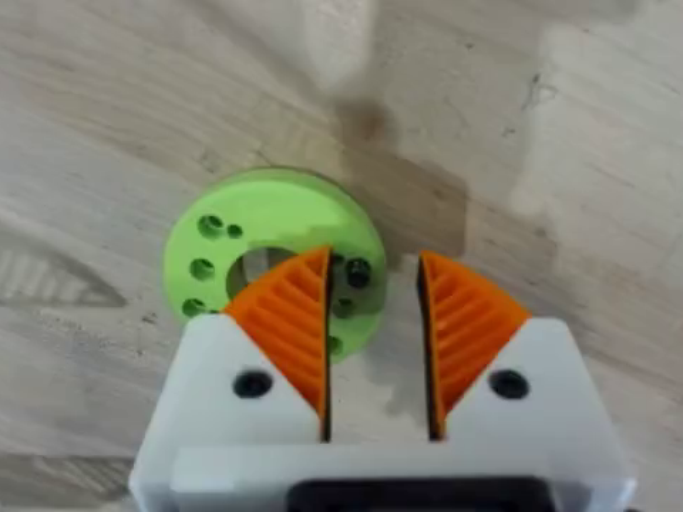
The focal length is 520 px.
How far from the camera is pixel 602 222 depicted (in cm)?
20.3

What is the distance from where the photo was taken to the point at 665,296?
21.7 centimetres

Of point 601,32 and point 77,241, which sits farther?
point 77,241

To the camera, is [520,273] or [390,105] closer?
[390,105]

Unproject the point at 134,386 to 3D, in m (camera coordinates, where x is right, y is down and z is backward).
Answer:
(-0.101, 0.064, -0.261)

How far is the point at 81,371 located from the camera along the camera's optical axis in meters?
0.259

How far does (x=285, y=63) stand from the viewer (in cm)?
18.4

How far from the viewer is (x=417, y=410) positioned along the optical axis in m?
0.256

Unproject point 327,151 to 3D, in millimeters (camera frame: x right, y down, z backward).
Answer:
(-5, -40, -198)

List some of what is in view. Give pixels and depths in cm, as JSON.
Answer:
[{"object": "flat round green disc", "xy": [248, 241], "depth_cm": 21.0}]

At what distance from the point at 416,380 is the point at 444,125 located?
0.401ft

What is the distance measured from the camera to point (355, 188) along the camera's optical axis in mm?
204

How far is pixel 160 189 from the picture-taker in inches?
8.29

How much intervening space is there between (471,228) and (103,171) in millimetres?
148

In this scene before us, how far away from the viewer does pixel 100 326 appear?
245mm

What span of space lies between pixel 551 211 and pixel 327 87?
0.326ft

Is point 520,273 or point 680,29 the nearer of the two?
point 680,29

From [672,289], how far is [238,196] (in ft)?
0.605
